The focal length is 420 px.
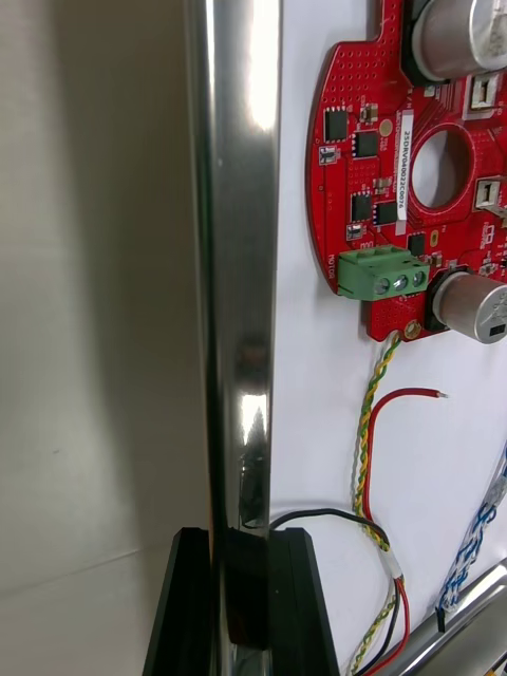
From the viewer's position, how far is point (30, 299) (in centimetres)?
9.1

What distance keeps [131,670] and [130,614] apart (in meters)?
0.031

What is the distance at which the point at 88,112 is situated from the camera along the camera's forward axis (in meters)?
0.085

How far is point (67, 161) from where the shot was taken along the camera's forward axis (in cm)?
8.6

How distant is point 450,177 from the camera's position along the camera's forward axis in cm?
14.3

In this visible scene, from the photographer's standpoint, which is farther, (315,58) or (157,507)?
(157,507)

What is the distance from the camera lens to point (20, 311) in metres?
0.091

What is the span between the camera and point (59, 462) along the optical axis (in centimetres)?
10.8

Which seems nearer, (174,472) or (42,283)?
(42,283)

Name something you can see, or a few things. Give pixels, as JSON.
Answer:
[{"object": "metal tray", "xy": [233, 263]}]

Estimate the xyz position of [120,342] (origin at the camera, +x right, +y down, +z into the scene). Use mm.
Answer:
(-31, 1, 106)

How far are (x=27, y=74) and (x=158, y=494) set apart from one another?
0.112 meters

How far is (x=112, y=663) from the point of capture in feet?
0.472

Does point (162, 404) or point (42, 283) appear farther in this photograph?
point (162, 404)

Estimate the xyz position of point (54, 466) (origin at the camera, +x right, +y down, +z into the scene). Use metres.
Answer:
(-0.050, 0.034, 0.108)

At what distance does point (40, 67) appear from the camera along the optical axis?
0.257 ft

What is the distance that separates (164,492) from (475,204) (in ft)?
0.472
